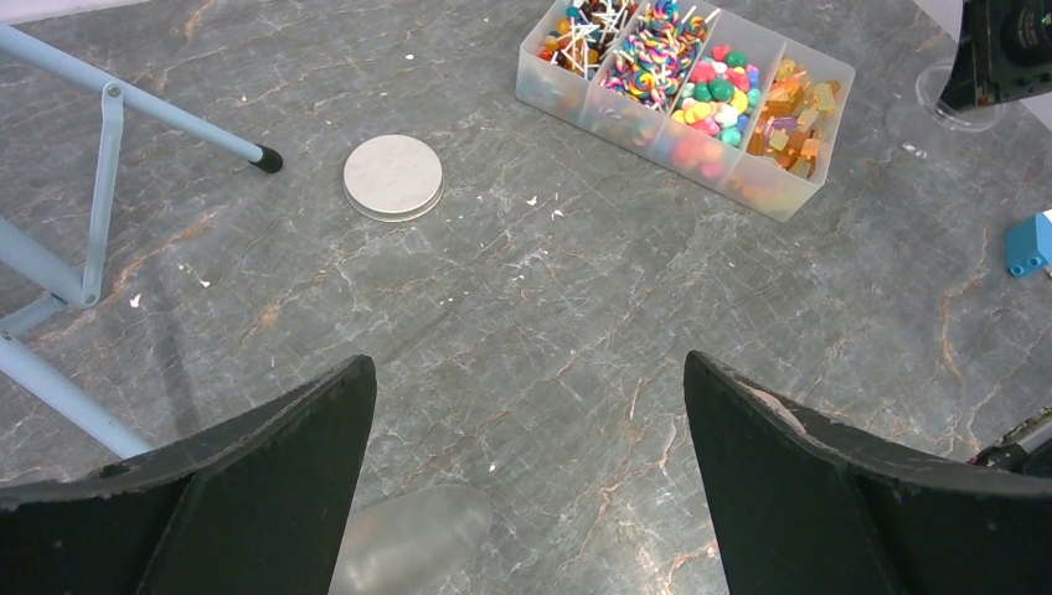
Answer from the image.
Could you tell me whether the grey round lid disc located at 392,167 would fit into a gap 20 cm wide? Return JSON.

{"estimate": true}

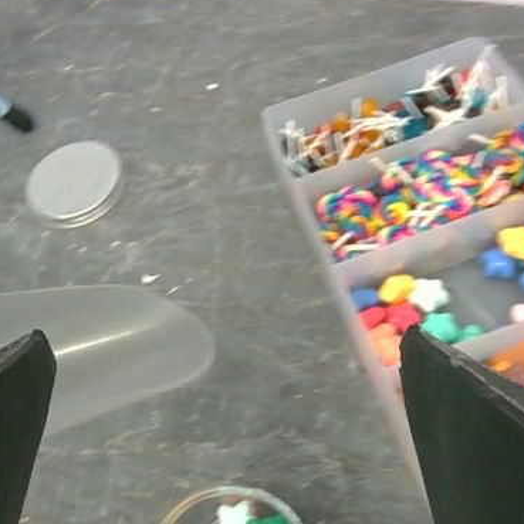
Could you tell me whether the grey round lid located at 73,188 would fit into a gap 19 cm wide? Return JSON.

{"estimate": true}

